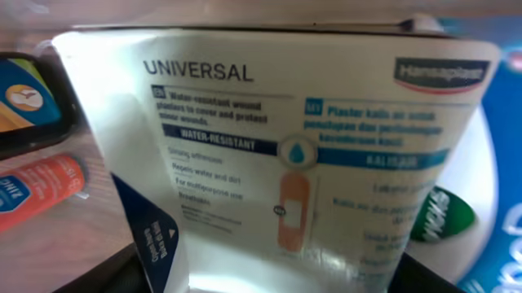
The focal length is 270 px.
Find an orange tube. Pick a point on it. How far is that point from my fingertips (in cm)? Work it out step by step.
Where the fingertips would meet: pixel (258, 242), depth ~ 9.5 cm
Orange tube: pixel (41, 187), depth ~ 14.6 cm
Ahead = object depth - fingertip depth = 14.6 - 9.5 = 5.1 cm
Right of the fingertips ~ -12.1 cm
Down from the fingertips ~ -1.1 cm
Distance = sqrt(ahead**2 + right**2 + down**2) = sqrt(5.1**2 + (-12.1)**2 + (-1.1)**2) = 13.2 cm
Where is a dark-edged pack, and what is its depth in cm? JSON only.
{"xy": [24, 97], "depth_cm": 12.9}
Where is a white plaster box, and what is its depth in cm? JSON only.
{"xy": [277, 146], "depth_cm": 5.8}
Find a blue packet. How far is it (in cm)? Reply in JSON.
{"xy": [497, 163], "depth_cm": 10.7}
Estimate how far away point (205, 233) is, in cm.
7.5
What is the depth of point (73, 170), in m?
0.167
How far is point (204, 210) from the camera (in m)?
0.072
